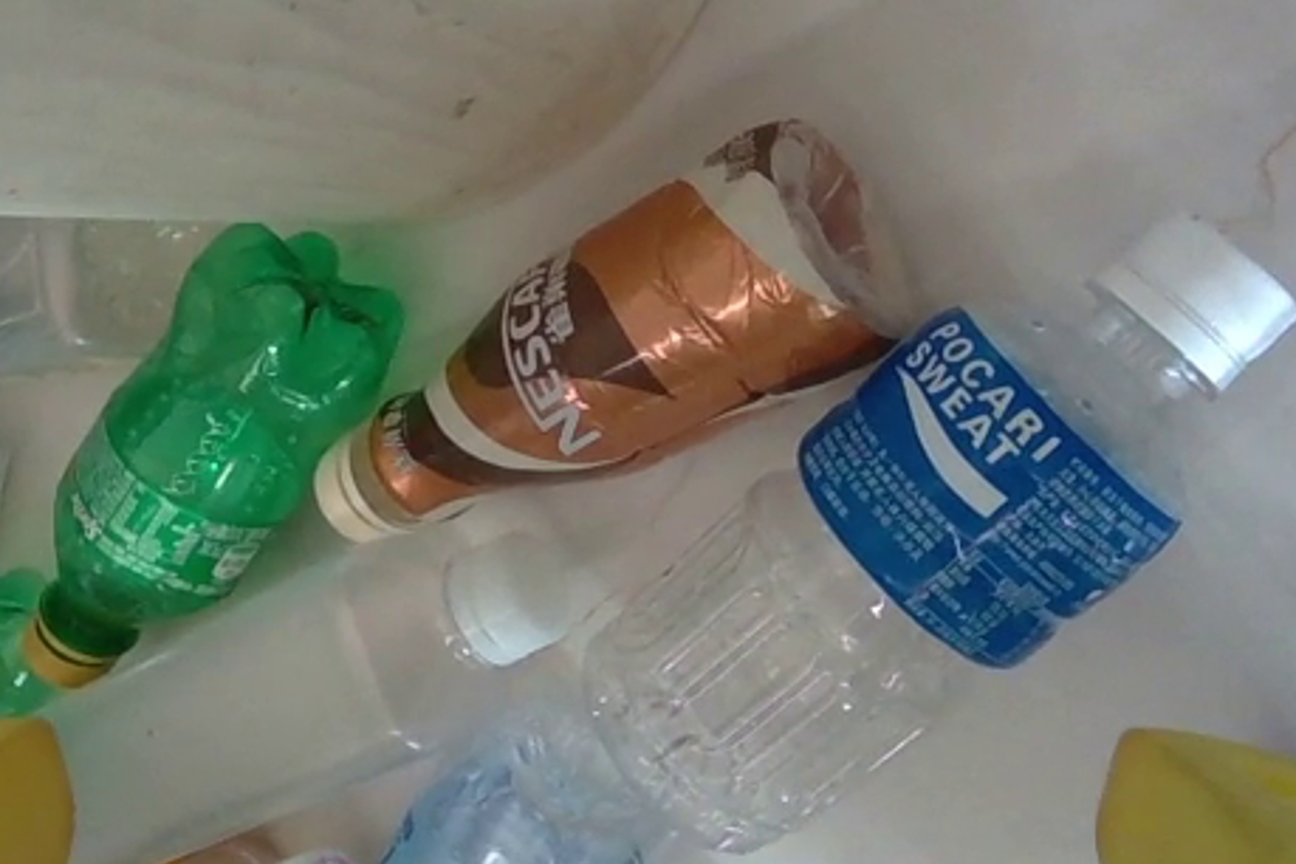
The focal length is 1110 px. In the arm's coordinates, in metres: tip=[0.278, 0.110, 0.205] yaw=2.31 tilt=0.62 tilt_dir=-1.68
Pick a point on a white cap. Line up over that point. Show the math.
White cap: pixel (1192, 289)
Where the gripper would land: (874, 548)
Offset right in the picture ~ 0.054 m
Offset up in the picture ~ 0.048 m
Picture right, in the arm's axes = (cos(yaw), sin(yaw)) = (cos(2.31), sin(2.31)) = (-0.674, 0.739)
Picture up, in the arm's axes = (-sin(yaw), cos(yaw)) = (-0.739, -0.674)
Move = offset right * picture right + offset up * picture up = 0.054 * (-0.674, 0.739) + 0.048 * (-0.739, -0.674) = (-0.072, 0.008) m
Target = tip + move = (0.278, 0.110) + (-0.072, 0.008) = (0.206, 0.118) m
Distance to move = sqrt((-0.072)**2 + 0.008**2) = 0.072 m
Lined up already (within 0.02 m)? 0.072 >= 0.02, so no
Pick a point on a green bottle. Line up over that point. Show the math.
Green bottle: pixel (201, 450)
Where the gripper would land: (874, 548)
Offset right in the picture ~ -0.178 m
Offset up in the picture ~ 0.012 m
Picture right, in the arm's axes = (cos(yaw), sin(yaw)) = (cos(2.31), sin(2.31)) = (-0.674, 0.739)
Picture up, in the arm's axes = (-sin(yaw), cos(yaw)) = (-0.739, -0.674)
Move = offset right * picture right + offset up * picture up = -0.178 * (-0.674, 0.739) + 0.012 * (-0.739, -0.674) = (0.111, -0.140) m
Target = tip + move = (0.278, 0.110) + (0.111, -0.140) = (0.389, -0.030) m
Distance to move = sqrt(0.111**2 + (-0.140)**2) = 0.179 m
Lined up already (within 0.02 m)? 0.179 >= 0.02, so no
